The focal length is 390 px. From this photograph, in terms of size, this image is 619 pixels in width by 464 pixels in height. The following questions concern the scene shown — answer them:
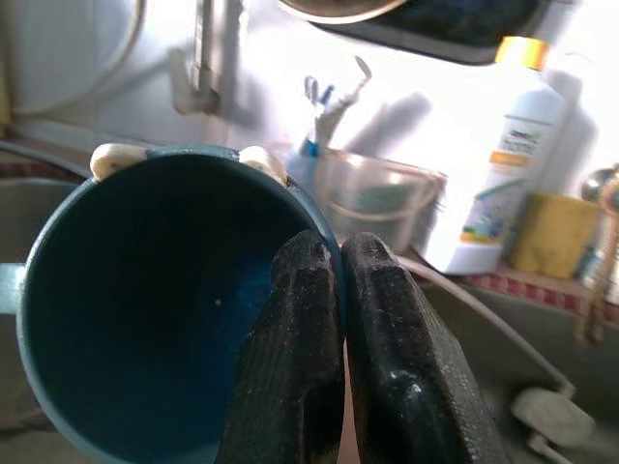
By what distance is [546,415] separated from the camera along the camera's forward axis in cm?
41.3

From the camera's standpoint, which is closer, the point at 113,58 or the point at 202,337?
the point at 202,337

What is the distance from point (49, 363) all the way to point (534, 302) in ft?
1.430

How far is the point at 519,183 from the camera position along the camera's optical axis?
0.381m

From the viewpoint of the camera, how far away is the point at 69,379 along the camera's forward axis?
3.95 inches

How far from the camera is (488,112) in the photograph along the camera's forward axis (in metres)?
0.355

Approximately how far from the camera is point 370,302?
0.226 ft

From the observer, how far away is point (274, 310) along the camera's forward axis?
0.066m

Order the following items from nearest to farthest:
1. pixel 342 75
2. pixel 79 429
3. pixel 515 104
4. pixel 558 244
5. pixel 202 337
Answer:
pixel 79 429 → pixel 202 337 → pixel 515 104 → pixel 342 75 → pixel 558 244

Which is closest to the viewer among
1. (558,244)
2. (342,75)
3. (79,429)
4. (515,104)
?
(79,429)

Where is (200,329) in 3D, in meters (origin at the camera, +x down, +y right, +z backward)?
(0.044, -0.047, -0.163)

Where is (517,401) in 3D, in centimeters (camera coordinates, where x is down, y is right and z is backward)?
(19.5, 22.8, -42.8)

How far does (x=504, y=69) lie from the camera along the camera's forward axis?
36.3 cm

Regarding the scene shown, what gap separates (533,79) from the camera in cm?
35.0

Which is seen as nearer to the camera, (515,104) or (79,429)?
(79,429)

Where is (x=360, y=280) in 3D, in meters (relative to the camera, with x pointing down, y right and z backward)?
(0.011, 0.010, -0.076)

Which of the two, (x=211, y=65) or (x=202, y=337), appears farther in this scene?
(x=211, y=65)

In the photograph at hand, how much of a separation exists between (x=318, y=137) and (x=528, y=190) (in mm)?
256

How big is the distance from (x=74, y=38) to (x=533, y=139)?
558 millimetres

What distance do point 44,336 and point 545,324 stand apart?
452 millimetres

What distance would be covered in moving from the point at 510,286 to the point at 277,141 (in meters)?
0.322

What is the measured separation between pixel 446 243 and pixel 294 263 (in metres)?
0.351

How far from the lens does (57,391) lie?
9.6 centimetres
